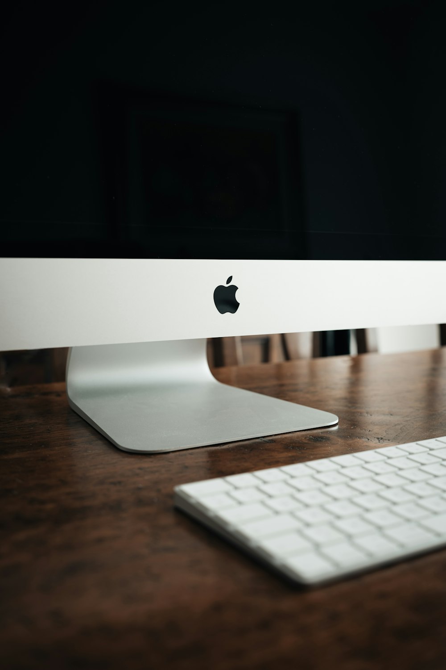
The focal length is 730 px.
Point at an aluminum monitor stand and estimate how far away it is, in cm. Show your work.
Position in the image: (171, 398)
Edges: (67, 380), (336, 422)
Size in pixels = √((336 - 67)² + (422 - 380)²) = 272 px
Physical size ≈ 21.6 cm
Depth = focal length × physical size / size in pixels = 730 × 21.6 / 272 = 58.0 cm
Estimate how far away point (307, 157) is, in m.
0.558
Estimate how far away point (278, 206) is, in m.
0.544
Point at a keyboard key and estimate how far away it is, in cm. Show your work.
Position in the image: (267, 526)
Edges: (235, 533), (296, 521)
Size in pixels = √((296 - 235)² + (533 - 521)²) = 62 px
Physical size ≈ 2.8 cm
Depth = focal length × physical size / size in pixels = 730 × 2.8 / 62 = 33.0 cm
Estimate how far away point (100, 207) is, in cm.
48.1
